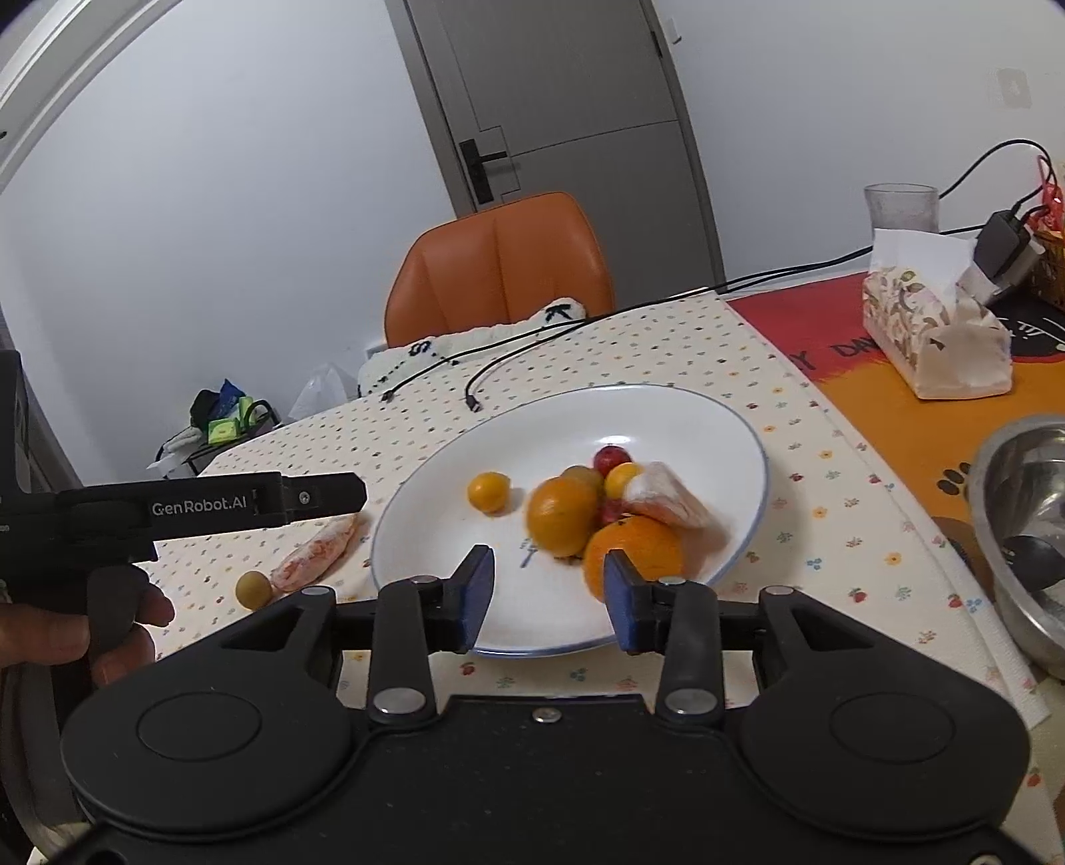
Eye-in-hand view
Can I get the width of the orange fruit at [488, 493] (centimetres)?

2.5

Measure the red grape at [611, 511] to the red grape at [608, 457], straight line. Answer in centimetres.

5.3

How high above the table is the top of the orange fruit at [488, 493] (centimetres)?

2.7

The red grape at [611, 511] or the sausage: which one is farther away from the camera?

sausage

